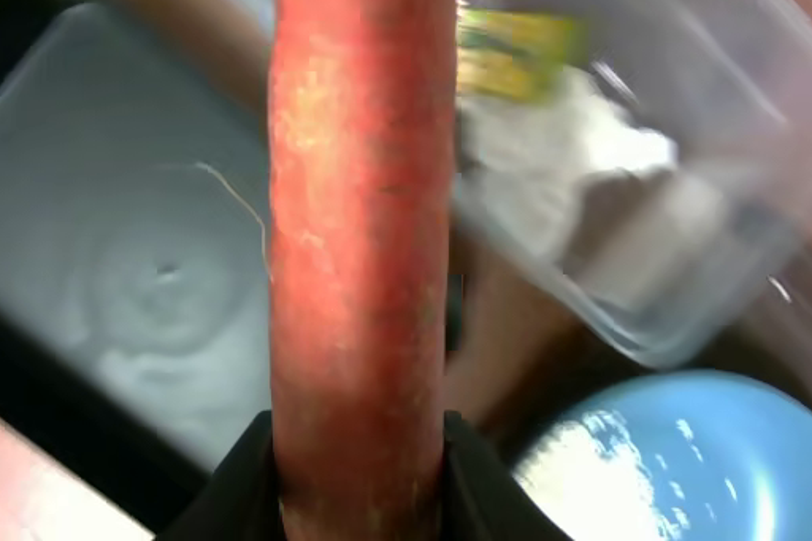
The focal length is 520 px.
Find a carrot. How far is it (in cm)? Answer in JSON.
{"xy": [360, 208], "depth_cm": 6.6}
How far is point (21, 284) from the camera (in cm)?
26.9
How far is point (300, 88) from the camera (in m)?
0.067
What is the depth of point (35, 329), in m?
0.272
